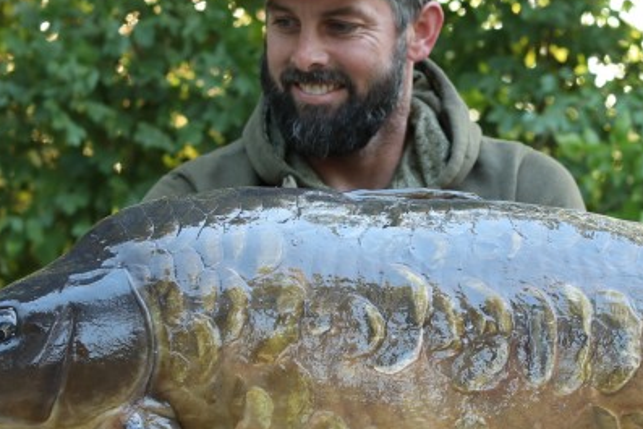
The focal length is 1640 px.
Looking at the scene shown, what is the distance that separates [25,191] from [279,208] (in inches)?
121

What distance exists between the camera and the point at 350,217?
217 cm

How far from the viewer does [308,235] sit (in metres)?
2.14

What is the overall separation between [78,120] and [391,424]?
3072 millimetres

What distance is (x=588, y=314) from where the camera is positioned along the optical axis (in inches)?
82.8

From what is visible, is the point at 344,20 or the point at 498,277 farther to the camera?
the point at 344,20

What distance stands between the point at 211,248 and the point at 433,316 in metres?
0.30

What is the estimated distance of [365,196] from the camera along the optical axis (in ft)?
7.28

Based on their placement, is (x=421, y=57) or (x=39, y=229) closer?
(x=421, y=57)

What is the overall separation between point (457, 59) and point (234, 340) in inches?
122

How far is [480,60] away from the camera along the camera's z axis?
5.06 metres

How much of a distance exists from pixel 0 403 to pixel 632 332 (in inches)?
32.0

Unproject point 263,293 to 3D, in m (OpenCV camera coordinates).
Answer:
(-0.07, 0.10, 2.09)

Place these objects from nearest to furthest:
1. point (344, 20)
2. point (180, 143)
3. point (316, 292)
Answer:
point (316, 292)
point (344, 20)
point (180, 143)

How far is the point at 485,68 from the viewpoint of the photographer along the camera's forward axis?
5.02 metres

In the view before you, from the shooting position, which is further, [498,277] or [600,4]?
[600,4]

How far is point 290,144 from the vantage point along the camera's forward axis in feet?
9.59

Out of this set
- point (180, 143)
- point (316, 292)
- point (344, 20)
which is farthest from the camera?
point (180, 143)

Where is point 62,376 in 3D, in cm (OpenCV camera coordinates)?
(-33, 20, 209)

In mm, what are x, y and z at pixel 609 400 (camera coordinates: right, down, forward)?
(374, 242, 2101)

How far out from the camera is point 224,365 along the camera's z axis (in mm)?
2070

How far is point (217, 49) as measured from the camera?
4.90m

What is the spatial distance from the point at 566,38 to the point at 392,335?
3.13m
